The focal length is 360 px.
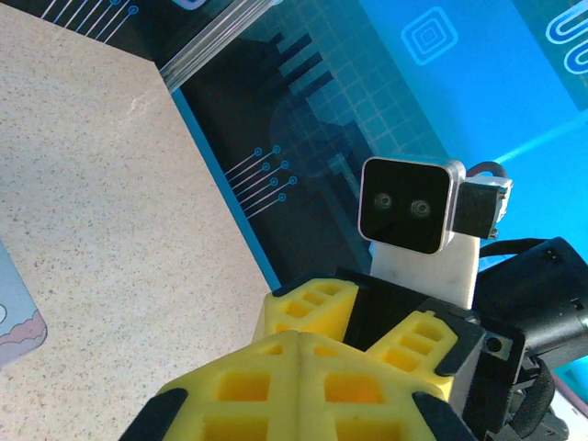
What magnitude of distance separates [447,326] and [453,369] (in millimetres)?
28

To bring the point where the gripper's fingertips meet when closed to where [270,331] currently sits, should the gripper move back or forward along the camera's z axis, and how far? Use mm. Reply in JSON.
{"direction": "forward", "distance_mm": 31}

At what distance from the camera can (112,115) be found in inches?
22.48

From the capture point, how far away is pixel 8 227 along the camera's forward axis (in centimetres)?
36.2

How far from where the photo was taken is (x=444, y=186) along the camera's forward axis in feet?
0.507

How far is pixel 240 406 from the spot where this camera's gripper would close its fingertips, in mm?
36

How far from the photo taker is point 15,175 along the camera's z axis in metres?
0.393

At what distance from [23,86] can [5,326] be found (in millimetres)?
349

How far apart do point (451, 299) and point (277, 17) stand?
710 millimetres

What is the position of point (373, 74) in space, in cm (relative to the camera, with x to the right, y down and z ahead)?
(14.7, -26.8, 65.8)

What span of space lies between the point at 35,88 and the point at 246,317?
0.454m

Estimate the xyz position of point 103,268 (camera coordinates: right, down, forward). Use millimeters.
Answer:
(-230, 59, 429)

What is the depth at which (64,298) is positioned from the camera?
14.74 inches

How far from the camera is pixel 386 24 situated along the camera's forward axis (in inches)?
25.19

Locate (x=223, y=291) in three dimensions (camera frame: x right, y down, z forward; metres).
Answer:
(-0.116, 0.119, 0.593)

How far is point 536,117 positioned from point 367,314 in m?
0.573

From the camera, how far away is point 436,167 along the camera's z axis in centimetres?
15.4

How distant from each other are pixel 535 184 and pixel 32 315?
68.5 centimetres

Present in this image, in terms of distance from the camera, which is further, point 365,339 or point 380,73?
point 380,73

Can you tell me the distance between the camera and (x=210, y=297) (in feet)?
1.844

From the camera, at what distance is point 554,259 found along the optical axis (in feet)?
0.658

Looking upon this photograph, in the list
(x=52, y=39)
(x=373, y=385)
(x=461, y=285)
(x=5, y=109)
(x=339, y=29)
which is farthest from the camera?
(x=339, y=29)

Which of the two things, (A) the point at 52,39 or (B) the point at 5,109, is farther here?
(A) the point at 52,39

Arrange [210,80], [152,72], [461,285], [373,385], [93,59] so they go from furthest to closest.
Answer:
[210,80] → [152,72] → [93,59] → [461,285] → [373,385]

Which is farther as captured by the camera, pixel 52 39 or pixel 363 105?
pixel 363 105

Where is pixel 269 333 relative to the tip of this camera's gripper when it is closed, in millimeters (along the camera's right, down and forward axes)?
(-10, 5, 30)

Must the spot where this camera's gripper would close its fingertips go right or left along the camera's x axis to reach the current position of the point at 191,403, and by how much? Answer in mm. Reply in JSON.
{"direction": "left", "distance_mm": 18}
